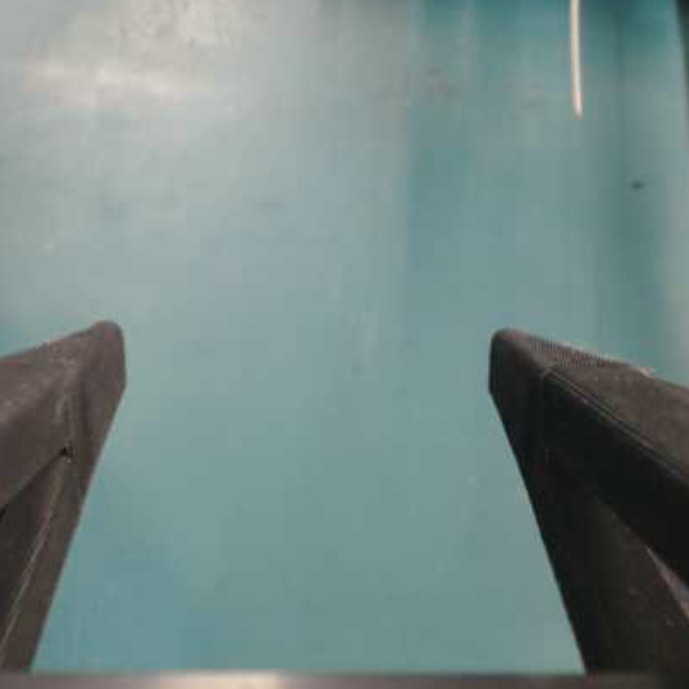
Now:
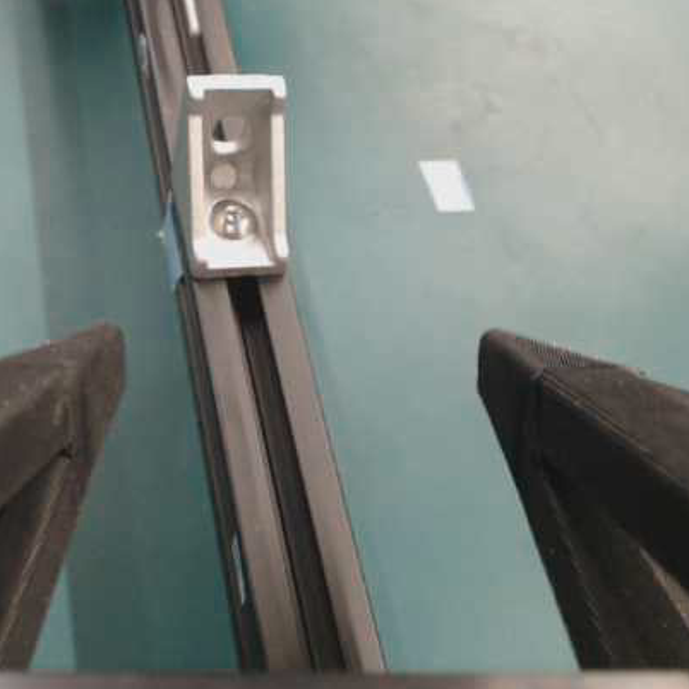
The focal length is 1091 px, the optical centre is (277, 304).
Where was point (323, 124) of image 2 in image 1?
out of view
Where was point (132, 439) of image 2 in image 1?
out of view
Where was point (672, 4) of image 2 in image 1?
out of view
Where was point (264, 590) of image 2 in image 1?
out of view
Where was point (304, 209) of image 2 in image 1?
out of view
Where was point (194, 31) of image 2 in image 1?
out of view
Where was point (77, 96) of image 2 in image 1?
out of view
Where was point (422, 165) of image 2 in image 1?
out of view
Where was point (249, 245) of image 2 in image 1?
out of view
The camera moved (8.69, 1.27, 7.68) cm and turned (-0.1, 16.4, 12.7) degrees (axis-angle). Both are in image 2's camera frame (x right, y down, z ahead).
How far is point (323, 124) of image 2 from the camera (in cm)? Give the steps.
Same point in image 1: out of view, so can't triangulate
Estimated depth ≈ 29.1 cm
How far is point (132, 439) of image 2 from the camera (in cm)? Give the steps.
Same point in image 1: out of view, so can't triangulate
Estimated depth ≈ 22.6 cm
